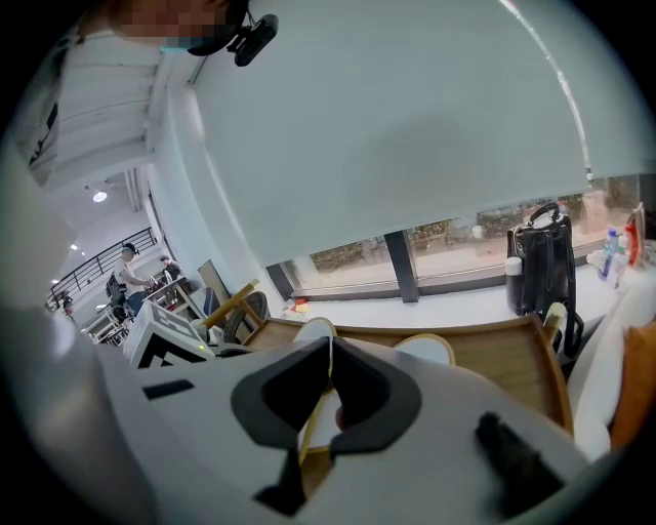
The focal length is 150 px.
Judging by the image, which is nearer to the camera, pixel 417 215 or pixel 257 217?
pixel 417 215

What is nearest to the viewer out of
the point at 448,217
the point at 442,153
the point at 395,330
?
the point at 395,330

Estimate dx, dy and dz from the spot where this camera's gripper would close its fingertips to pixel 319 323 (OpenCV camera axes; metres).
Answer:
(-0.017, 0.072, 0.195)

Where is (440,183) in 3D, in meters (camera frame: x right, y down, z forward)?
(0.338, -0.245, 0.391)

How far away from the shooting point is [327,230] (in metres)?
0.66

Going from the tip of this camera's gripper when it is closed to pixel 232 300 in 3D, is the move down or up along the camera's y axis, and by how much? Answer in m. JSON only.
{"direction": "down", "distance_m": 0.066}

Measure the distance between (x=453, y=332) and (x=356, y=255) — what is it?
77.7 centimetres

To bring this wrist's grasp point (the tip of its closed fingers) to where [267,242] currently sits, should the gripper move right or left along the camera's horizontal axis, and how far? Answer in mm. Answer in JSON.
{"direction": "left", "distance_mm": 388}

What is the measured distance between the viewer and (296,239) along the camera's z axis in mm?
775

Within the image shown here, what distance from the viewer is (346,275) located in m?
1.05

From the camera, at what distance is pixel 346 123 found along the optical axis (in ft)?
1.40

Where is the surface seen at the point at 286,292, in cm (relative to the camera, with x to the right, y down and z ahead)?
(-36.6, 25.3, 122.6)

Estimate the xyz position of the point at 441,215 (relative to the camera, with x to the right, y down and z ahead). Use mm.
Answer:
(358, -150, 431)

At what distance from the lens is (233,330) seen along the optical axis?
876mm

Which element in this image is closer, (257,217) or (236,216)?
(257,217)

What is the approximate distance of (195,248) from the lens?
1.20 m

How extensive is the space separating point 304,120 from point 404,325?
0.93 metres

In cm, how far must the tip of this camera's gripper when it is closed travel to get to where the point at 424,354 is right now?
17.4

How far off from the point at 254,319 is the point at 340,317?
19.04 inches

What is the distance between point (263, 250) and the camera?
37.82 inches

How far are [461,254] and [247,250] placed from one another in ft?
4.36

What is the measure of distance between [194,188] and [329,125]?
946 mm

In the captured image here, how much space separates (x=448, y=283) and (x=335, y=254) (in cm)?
67.4

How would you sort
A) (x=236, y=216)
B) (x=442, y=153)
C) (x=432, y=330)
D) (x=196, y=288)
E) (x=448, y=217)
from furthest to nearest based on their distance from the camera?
(x=196, y=288) > (x=236, y=216) > (x=448, y=217) > (x=442, y=153) > (x=432, y=330)

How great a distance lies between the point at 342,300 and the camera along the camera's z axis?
3.095 ft

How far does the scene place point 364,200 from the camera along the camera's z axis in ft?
1.75

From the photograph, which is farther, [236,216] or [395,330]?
[236,216]
